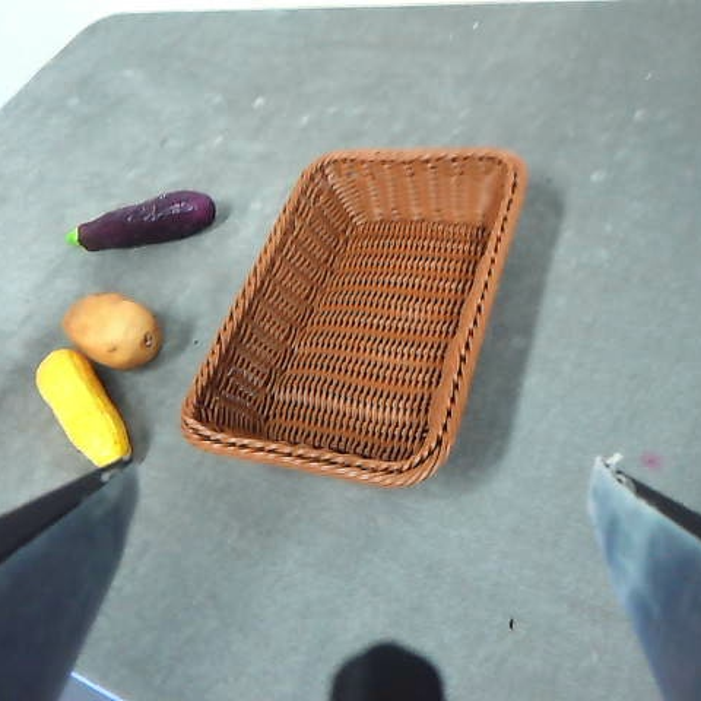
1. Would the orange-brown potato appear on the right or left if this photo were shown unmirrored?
Left
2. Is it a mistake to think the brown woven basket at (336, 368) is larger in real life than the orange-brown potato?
No
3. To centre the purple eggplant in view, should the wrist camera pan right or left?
Left
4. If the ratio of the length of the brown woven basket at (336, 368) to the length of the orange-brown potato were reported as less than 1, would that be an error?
Yes
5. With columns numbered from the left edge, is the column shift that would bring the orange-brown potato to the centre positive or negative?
Positive
